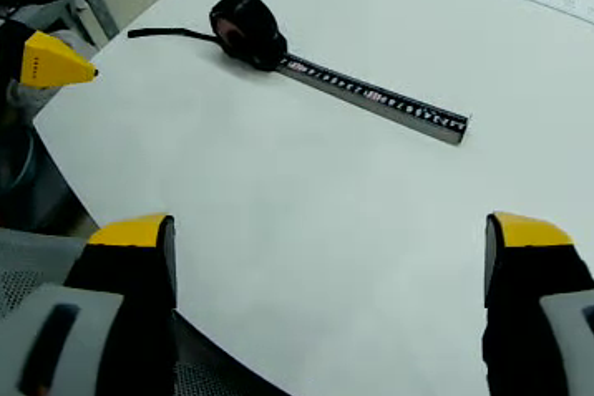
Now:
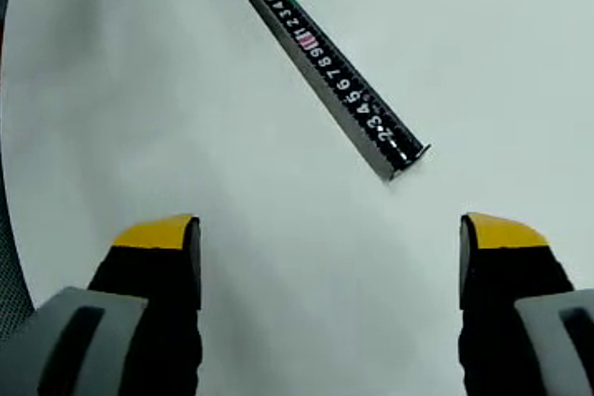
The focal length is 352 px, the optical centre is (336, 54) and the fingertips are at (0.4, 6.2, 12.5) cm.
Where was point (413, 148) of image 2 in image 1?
[463, 120]
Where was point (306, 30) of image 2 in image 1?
[368, 90]
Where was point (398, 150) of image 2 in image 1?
[457, 124]
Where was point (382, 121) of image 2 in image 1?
[440, 117]
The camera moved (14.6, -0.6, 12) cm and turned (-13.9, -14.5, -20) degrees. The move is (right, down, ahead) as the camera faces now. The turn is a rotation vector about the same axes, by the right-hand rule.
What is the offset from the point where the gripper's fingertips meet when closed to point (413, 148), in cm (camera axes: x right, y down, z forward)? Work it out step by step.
In image 1: (463, 120)
Lens distortion: small
With the camera's turn undone = (463, 120) rotated by (13.9, 14.5, 20) degrees = (549, 97)
Shift in x = 549 - 413 = 136 px
Pixels from centre = 549 - 336 = 213 px
Depth = (focal length * move right - pixels from centre * move ahead) / shift = (352 * 14.6 - 213 * 12) / 136 = (5139.2 - 2556) / 136 = 2583.2 / 136 = 19.0 cm
Right of the camera: about 4.4 cm
Down from the camera: about 5.3 cm
Offset = (right, down, depth) - fingertips = (4.4, 5.3, 19.0) - (0.4, 6.2, 12.5) = (4.0, -0.9, 6.5) cm
Between the fingers? no
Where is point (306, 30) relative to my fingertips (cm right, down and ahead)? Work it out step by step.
In image 1: (368, 90)
Lens distortion: small
With the camera's turn undone = (368, 90) rotated by (13.9, 14.5, 20) degrees = (460, 31)
Shift in x = 460 - 306 = 154 px
Pixels from centre = 460 - 336 = 124 px
Depth = (focal length * move right - pixels from centre * move ahead) / shift = (352 * 14.6 - 124 * 12) / 154 = (5139.2 - 1488) / 154 = 3651.2 / 154 = 23.7 cm
Right of the camera = (x - centre x) * depth / focal length = (306 - 336) * 23.7 / 352 = -2.0 cm
Down from the camera = (y - centre y) * depth / focal length = (30 - 54) * 23.7 / 352 = -1.6 cm
Offset = (right, down, depth) - fingertips = (-2.0, -1.6, 23.7) - (0.4, 6.2, 12.5) = (-2.4, -7.8, 11.2) cm
Between the fingers? no
